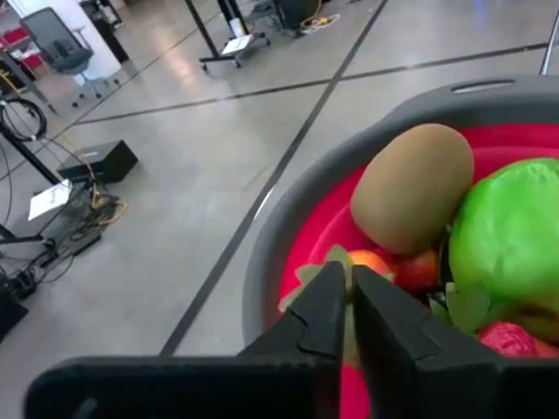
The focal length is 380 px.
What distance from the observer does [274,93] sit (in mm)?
2951

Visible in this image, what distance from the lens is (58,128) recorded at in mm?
4163

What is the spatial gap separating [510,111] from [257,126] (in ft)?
8.351

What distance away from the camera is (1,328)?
2008 millimetres

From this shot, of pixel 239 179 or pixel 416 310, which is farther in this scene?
pixel 239 179

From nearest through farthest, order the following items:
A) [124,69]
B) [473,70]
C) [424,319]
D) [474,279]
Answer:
[424,319] < [474,279] < [473,70] < [124,69]

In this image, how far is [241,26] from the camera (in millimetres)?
3748

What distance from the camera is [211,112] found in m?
3.131

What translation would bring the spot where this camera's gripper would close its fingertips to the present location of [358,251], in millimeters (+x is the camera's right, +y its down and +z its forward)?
(19, 1, 76)

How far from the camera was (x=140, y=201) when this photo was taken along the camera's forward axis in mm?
2511

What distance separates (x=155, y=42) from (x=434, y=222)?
5617 millimetres

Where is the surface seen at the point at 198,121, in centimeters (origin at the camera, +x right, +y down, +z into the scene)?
(-63.9, -70.2, 308.4)

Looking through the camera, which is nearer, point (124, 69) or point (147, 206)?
point (147, 206)

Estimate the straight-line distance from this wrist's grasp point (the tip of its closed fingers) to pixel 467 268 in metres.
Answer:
0.073

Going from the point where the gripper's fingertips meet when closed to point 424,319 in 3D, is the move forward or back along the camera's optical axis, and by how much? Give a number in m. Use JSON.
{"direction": "back", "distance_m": 0.039}

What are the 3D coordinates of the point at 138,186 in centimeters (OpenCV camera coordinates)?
(-95.9, -15.4, 266.5)

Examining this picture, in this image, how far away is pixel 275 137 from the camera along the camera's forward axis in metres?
2.453

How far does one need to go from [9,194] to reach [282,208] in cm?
361.9

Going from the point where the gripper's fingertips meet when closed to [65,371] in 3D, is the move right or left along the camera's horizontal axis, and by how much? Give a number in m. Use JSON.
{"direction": "left", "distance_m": 0.040}

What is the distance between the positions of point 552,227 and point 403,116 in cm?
10.1

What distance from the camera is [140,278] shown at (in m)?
1.949

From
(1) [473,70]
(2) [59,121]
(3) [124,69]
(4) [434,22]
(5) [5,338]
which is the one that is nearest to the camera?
(5) [5,338]

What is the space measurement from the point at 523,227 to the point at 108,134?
12.876 feet

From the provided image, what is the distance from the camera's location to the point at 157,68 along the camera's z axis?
4.673 m

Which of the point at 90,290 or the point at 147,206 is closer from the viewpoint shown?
the point at 90,290

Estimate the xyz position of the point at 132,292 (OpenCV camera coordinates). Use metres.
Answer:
(-0.710, 0.405, 1.891)

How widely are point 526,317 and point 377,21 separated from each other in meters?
3.629
